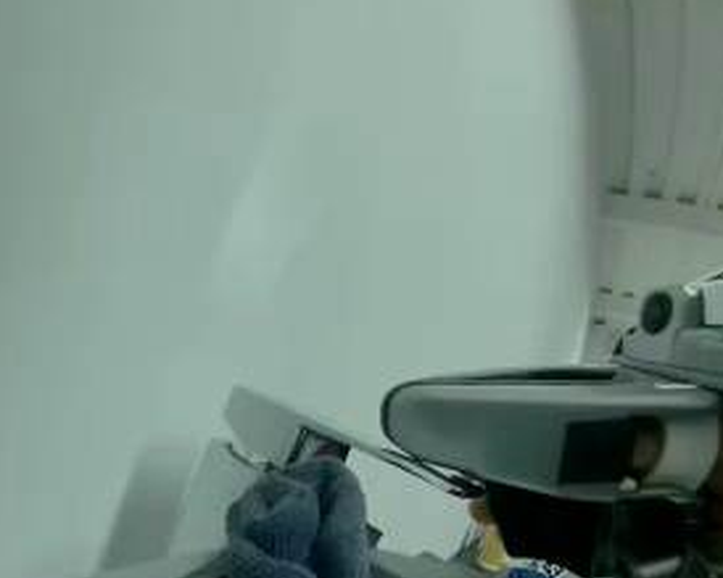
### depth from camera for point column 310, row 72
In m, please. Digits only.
0.230

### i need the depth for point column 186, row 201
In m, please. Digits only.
0.171

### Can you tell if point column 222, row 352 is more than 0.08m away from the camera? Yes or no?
yes

